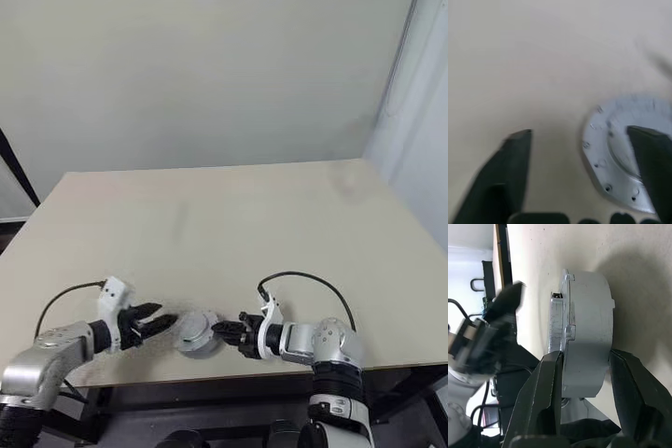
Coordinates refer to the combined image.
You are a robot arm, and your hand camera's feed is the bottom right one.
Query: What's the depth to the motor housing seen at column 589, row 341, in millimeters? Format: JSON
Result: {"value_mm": 90}
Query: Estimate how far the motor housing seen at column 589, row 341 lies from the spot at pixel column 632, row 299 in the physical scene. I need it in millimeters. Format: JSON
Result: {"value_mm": 43}
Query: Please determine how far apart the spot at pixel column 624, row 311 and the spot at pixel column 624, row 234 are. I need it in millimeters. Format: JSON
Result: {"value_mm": 47}
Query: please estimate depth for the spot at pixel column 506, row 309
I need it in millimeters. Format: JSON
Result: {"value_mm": 189}
